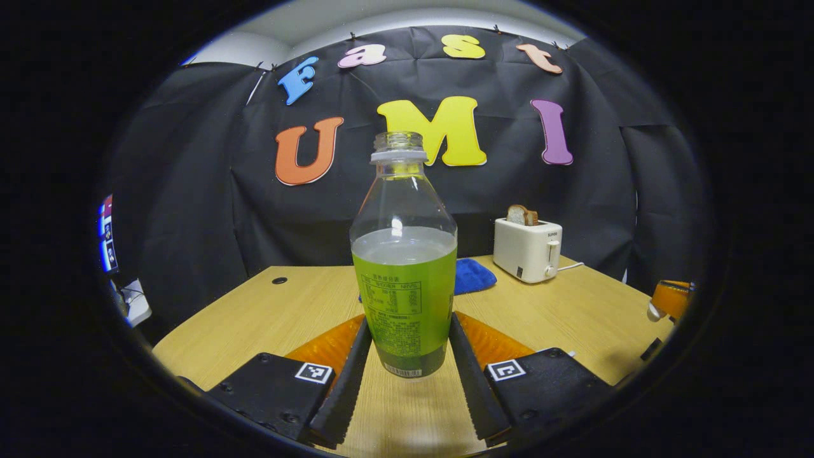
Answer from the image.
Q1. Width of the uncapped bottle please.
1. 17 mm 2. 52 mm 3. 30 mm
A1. 2

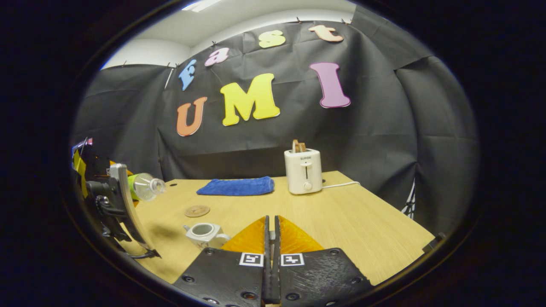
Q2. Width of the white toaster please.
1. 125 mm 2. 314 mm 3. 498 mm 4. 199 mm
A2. 1

